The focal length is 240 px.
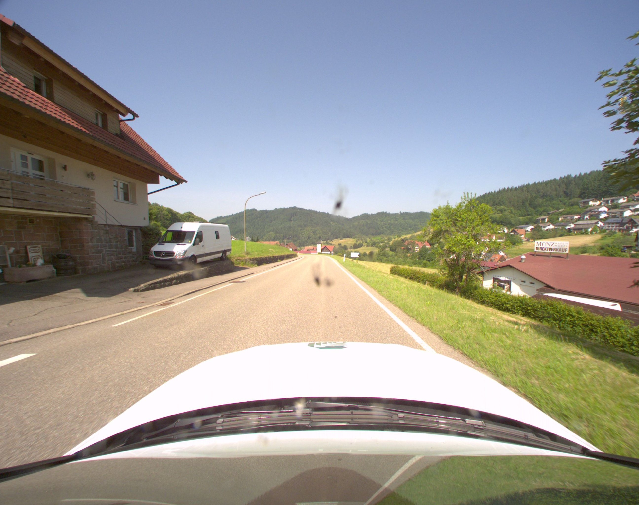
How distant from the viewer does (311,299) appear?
297 inches

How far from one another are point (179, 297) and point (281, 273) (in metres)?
8.95

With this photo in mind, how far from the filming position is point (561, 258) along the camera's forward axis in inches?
1267

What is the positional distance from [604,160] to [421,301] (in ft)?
14.3

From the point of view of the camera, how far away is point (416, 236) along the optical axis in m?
20.0

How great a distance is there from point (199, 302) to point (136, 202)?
1105 cm

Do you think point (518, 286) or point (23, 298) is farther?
point (518, 286)

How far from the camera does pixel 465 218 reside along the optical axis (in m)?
18.6

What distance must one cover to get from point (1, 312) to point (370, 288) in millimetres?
10144

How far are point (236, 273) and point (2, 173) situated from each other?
415 inches

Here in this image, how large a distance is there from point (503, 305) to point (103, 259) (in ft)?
87.1

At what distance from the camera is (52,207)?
8.36m

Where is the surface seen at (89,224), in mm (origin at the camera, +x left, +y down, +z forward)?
(10140, -1135, 10351)

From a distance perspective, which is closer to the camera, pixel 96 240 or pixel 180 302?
pixel 180 302

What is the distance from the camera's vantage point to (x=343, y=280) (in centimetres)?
1220

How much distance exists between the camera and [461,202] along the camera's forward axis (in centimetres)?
1831

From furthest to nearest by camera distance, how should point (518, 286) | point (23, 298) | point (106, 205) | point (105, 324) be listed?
1. point (518, 286)
2. point (106, 205)
3. point (23, 298)
4. point (105, 324)

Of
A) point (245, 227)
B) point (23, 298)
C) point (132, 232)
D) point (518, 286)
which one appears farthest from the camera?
point (518, 286)

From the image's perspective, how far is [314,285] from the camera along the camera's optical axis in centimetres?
1063

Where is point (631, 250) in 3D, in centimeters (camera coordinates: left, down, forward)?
(-544, -2, 423)

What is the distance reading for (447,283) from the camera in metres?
26.2

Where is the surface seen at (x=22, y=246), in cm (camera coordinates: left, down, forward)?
(1079, -16, 854)

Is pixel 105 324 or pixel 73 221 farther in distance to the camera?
pixel 73 221
